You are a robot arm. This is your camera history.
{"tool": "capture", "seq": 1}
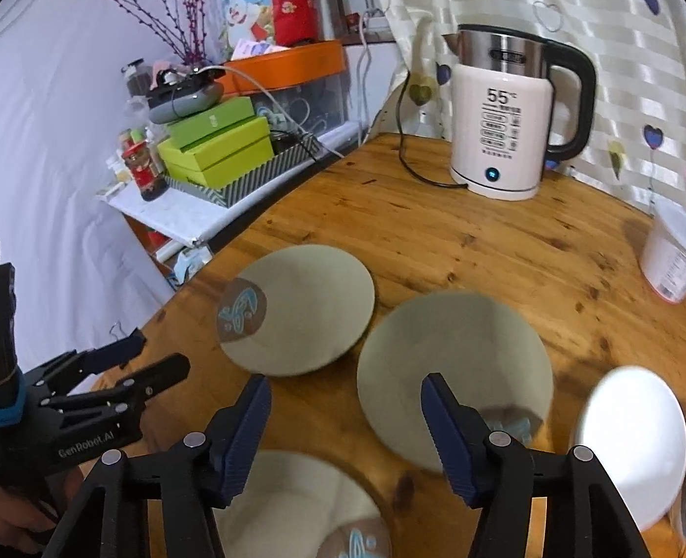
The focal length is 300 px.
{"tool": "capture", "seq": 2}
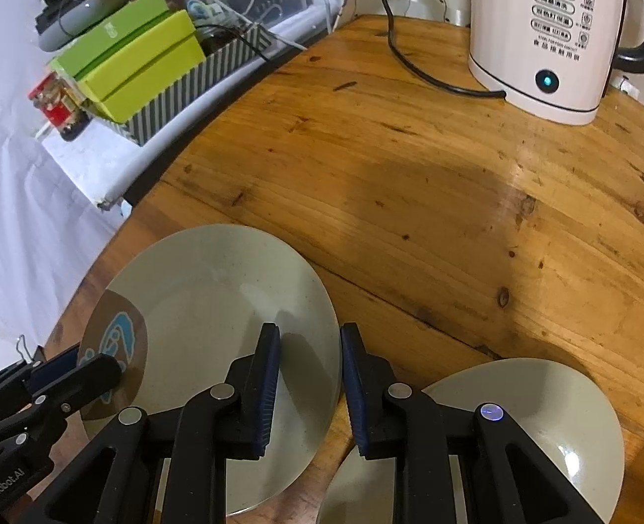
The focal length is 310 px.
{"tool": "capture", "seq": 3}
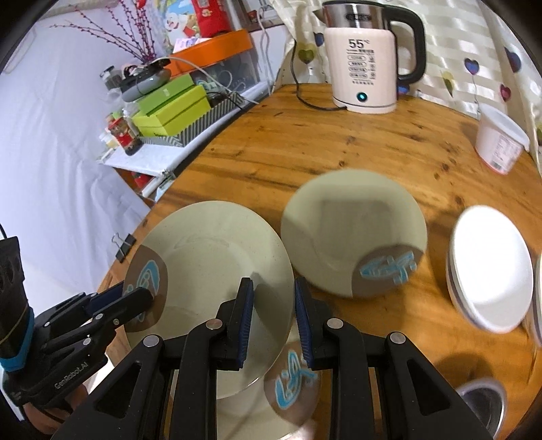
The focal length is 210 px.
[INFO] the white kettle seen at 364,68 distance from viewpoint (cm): 25.5
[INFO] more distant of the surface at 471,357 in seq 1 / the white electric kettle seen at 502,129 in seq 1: white electric kettle seen at 502,129 in seq 1
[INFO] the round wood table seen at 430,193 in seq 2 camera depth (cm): 17.4
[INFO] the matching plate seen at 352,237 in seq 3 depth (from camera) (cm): 19.5
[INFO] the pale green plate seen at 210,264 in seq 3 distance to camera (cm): 14.9
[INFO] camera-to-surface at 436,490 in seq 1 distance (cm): 15.9
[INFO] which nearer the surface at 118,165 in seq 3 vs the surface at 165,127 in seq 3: surface at 165,127 in seq 3
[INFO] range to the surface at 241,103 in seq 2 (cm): 26.6
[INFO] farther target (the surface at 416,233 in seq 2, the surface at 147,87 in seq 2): surface at 147,87 in seq 2
